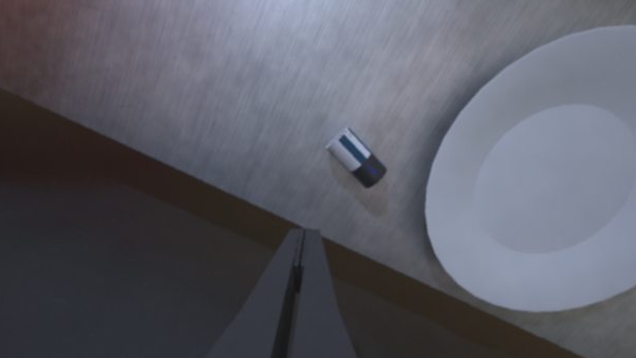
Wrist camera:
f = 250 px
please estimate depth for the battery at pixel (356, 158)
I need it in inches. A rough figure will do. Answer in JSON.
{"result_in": 8}

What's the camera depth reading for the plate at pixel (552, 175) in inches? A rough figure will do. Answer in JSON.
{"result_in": 9}

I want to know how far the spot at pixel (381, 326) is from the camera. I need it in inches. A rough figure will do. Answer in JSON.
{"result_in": 11}

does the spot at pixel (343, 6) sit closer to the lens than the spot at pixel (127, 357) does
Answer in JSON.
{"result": false}

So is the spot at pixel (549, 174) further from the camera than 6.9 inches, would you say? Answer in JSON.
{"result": true}

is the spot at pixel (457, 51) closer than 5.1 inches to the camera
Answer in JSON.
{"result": false}

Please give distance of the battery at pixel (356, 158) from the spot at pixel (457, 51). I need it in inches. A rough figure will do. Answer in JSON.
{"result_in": 5}

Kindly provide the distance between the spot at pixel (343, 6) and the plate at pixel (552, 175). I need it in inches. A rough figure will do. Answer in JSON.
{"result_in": 9}

